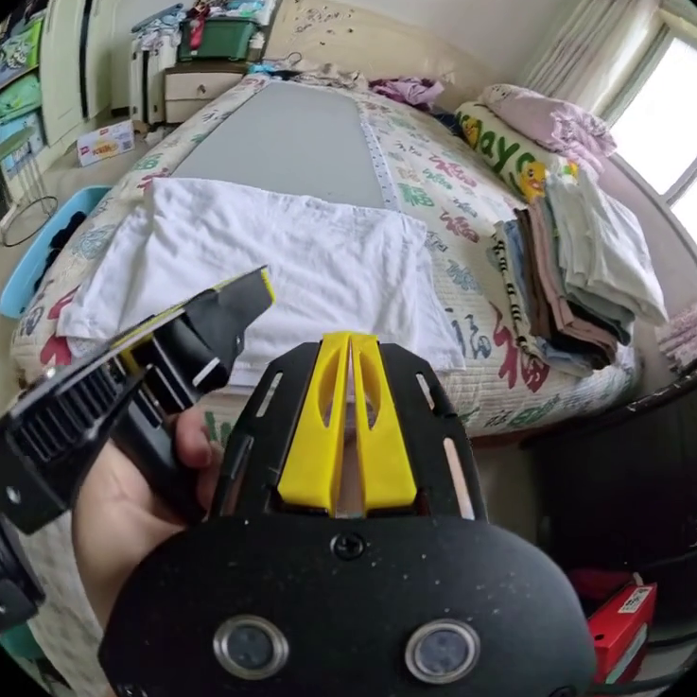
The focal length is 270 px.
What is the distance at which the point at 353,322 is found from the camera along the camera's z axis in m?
0.44

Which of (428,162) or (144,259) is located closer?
(144,259)

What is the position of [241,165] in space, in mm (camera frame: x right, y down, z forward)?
(-299, -501, 604)

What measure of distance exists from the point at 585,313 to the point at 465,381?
0.45 m

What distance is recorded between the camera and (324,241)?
0.51 m

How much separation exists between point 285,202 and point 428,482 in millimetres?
619

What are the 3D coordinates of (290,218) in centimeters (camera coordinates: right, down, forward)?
(-12.4, -27.3, 52.0)

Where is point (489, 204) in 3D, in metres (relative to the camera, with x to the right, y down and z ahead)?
(0.643, -0.656, 1.015)

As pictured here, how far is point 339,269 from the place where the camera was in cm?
48.6

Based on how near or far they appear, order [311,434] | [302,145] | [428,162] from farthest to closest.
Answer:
[428,162]
[302,145]
[311,434]

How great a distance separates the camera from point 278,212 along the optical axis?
517mm

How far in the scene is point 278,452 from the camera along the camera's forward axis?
7.0 centimetres

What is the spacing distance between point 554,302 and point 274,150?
0.94m

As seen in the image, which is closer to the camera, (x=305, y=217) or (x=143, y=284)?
(x=143, y=284)

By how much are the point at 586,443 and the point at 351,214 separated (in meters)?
1.38

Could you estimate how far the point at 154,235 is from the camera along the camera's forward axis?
1.257 ft

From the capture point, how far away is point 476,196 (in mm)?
1010

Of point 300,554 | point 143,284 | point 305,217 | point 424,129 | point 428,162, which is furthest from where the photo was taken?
point 424,129

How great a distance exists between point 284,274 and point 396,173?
72.9cm

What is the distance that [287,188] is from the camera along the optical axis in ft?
1.97

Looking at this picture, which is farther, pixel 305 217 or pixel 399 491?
pixel 305 217

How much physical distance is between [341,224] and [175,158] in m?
0.59

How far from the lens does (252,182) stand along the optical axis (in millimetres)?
577
